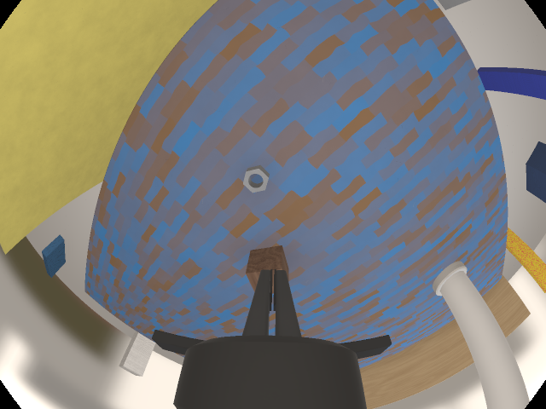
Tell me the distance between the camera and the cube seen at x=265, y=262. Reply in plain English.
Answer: Close to 25.0 cm.
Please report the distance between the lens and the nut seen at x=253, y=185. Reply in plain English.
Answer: About 22.7 cm from the camera.
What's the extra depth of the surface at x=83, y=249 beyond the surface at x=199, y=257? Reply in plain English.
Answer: Depth difference is 126.1 cm.
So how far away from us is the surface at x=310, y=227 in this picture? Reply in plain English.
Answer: 25.7 cm from the camera.
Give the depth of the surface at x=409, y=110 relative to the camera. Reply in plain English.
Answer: It's roughly 18.0 cm from the lens.
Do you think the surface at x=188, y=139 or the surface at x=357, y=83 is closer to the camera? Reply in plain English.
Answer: The surface at x=357, y=83 is closer to the camera.
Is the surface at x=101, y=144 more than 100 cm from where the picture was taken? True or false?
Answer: false
